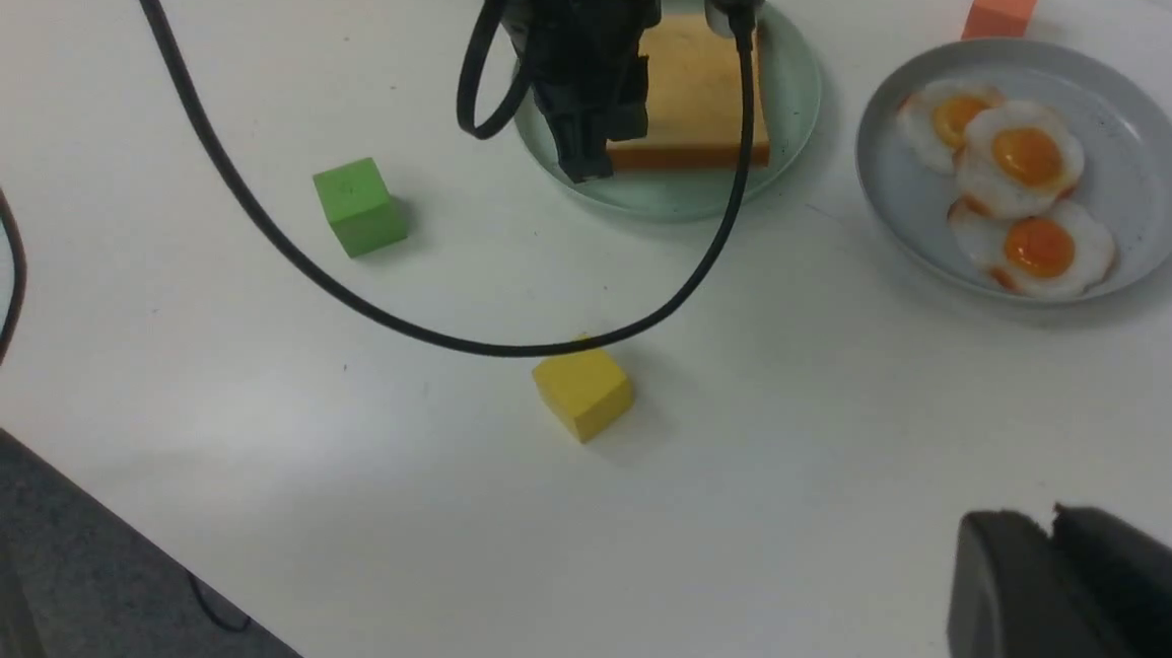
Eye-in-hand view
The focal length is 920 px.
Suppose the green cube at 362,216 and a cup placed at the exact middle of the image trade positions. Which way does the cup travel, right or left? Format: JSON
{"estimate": "left"}
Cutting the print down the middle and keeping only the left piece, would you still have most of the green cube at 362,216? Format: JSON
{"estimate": "yes"}
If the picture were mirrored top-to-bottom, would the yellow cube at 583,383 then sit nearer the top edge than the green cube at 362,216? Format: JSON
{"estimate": "yes"}
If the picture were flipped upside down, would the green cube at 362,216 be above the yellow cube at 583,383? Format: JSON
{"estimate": "no"}
